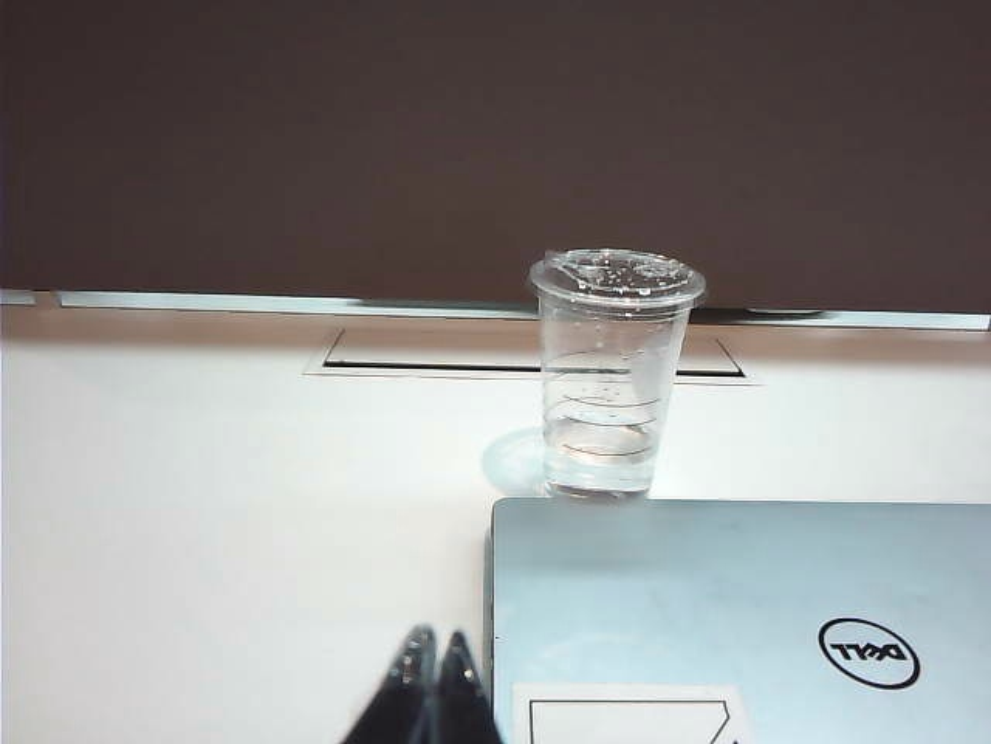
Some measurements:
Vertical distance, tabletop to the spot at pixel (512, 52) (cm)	25
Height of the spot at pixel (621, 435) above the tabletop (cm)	6
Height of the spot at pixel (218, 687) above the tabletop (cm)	0
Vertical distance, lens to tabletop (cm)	25
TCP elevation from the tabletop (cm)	17
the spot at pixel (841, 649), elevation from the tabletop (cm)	2
